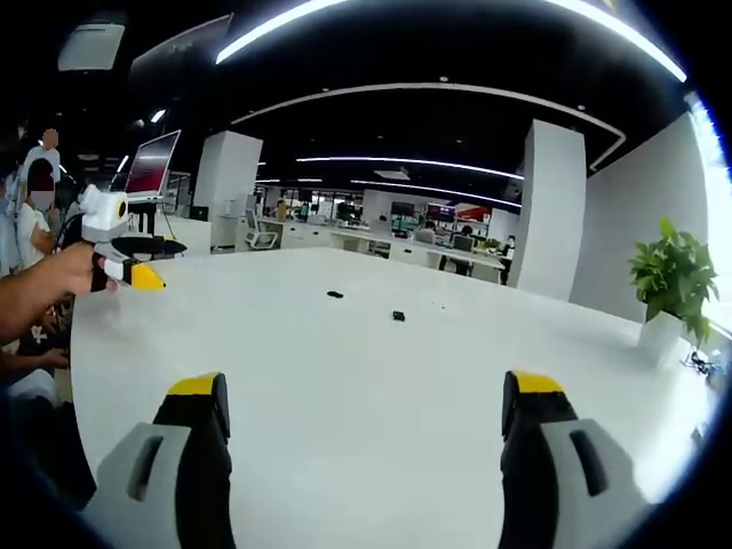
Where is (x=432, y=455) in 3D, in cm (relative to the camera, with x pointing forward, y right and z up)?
(14.6, 5.4, -14.4)

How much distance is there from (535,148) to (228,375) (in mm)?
2971

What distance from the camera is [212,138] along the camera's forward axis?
3977 mm

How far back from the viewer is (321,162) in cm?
494.8

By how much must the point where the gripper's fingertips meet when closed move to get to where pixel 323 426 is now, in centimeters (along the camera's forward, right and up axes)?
(4.1, -4.5, -7.0)

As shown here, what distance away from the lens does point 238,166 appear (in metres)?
4.283

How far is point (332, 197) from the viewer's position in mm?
5011

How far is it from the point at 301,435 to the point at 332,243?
9.634ft

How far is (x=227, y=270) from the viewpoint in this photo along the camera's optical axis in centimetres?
55.9

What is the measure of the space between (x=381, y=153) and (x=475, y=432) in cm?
530.9

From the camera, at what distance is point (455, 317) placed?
1.572 feet

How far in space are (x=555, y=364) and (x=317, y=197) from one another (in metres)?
5.301

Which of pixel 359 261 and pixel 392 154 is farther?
pixel 392 154

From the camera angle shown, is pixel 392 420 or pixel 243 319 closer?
pixel 392 420

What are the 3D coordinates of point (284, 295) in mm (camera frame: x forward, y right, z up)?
(463, -160, -43)

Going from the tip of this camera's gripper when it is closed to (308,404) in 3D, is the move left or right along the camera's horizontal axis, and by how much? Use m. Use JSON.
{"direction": "left", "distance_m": 0.062}

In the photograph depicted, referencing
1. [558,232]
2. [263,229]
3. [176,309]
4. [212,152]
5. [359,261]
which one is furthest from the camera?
[212,152]

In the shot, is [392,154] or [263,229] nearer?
[263,229]

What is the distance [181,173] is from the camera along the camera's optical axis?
450.3cm

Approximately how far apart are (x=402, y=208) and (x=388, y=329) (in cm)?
493.9

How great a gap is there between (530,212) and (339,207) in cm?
370.7

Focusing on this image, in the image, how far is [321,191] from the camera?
503.7 centimetres

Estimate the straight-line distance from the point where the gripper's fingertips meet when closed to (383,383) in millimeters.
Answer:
129

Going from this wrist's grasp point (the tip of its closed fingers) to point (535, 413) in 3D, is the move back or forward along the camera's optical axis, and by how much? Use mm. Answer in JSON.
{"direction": "back", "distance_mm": 65}

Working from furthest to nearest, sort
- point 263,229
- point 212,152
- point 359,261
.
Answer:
point 212,152 > point 263,229 > point 359,261

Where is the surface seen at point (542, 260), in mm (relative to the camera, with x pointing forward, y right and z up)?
(2045, 1879, 146)

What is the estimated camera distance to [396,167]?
4.774 m
